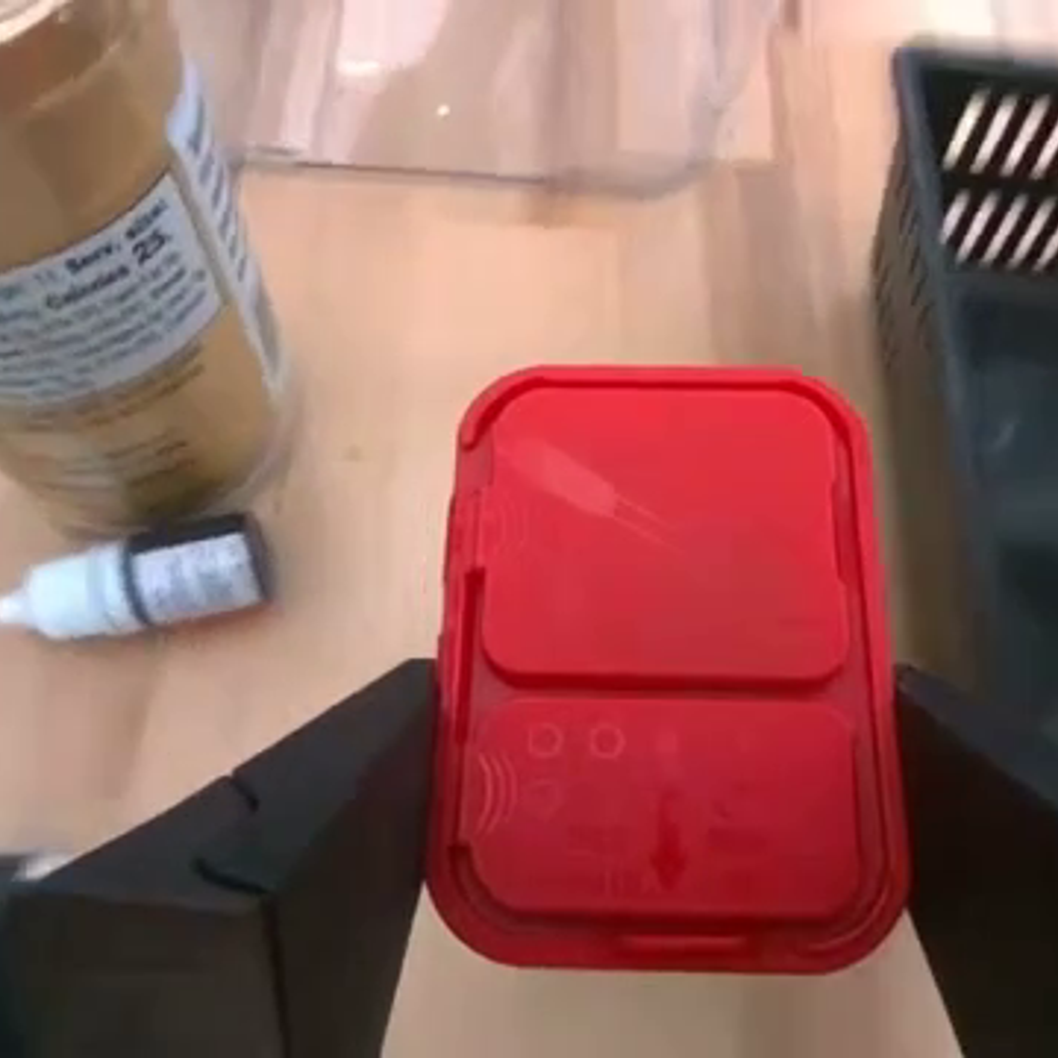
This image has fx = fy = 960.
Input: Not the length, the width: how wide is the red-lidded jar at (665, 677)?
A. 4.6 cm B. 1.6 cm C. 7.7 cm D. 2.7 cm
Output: A. 4.6 cm
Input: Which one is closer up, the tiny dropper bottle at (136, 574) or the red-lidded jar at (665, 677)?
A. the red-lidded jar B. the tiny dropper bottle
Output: A. the red-lidded jar
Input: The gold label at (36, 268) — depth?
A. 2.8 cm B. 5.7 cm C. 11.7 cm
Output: C. 11.7 cm
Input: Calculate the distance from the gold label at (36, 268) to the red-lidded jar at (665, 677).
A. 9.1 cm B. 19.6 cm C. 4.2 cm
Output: A. 9.1 cm
